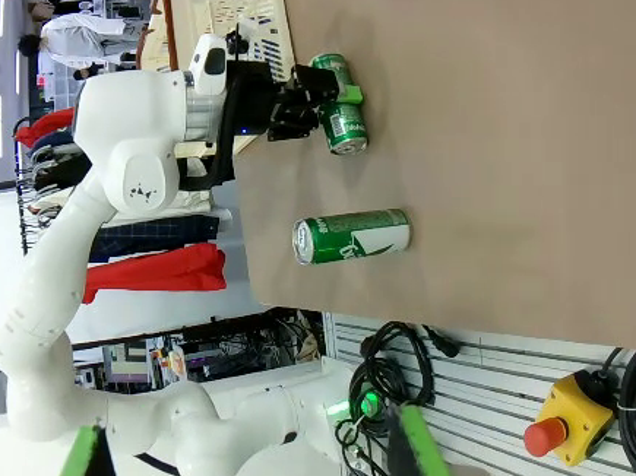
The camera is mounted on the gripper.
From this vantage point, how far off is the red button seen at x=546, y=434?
47.5 cm.
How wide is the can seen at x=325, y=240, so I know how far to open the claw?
4.9 cm.
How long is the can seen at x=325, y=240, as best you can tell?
14.0 cm.
